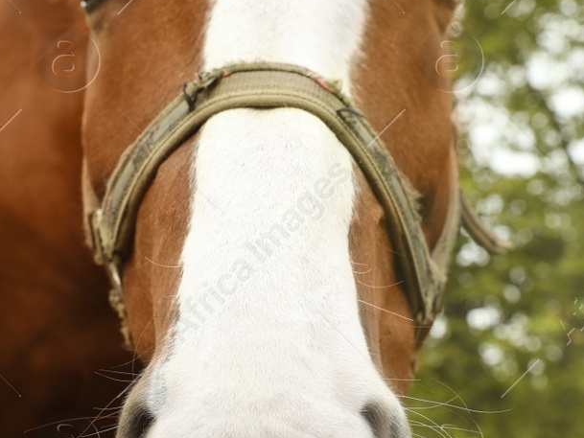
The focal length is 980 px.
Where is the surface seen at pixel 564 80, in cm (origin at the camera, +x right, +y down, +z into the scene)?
(314, -160, 1147)

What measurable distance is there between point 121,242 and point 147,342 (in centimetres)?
20

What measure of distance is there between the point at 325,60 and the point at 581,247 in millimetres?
8605

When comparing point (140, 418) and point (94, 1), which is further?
point (94, 1)

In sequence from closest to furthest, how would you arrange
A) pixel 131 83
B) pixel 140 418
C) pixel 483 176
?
pixel 140 418, pixel 131 83, pixel 483 176

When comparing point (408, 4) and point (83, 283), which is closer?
point (408, 4)

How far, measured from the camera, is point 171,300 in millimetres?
1434

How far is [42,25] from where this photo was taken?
112 inches

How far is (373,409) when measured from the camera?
4.08 ft

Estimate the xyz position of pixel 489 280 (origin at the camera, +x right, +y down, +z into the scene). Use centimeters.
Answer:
(189, 59, 941)

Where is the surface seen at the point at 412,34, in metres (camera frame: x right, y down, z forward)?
(0.23, -0.35, 1.85)

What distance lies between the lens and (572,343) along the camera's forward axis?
10400mm

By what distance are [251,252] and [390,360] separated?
0.41 meters

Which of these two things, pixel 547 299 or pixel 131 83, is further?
pixel 547 299

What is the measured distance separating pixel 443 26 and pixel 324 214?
2.53ft

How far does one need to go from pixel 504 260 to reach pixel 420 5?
8.33 meters

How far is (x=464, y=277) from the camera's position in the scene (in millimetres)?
9594

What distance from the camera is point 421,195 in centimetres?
188

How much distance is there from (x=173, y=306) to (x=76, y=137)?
1348 millimetres

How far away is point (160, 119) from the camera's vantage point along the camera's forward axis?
1.66 meters

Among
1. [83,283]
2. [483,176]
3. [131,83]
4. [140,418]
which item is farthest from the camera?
[483,176]

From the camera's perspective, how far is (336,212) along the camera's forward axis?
1.45 m

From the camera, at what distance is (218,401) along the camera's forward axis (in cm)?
118
